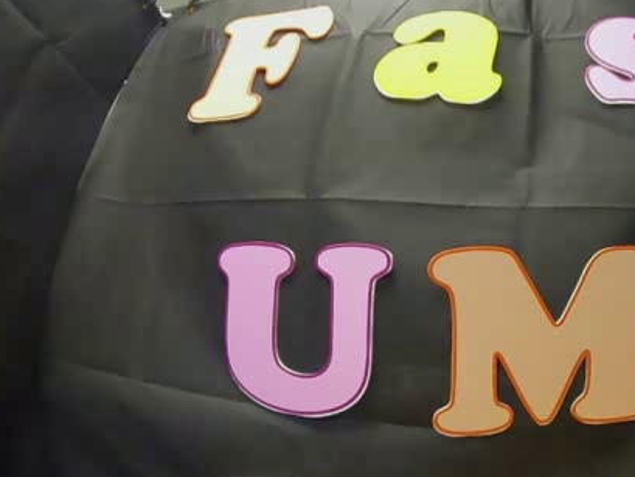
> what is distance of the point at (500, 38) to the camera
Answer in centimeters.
roughly 76 centimeters
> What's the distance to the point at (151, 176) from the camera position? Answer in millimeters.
roughly 929 millimeters
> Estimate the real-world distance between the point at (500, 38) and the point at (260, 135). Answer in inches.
roughly 18 inches
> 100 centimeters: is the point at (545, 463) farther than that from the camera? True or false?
false
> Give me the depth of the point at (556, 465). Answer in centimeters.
roughly 55 centimeters
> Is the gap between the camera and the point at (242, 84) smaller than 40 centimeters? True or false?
false
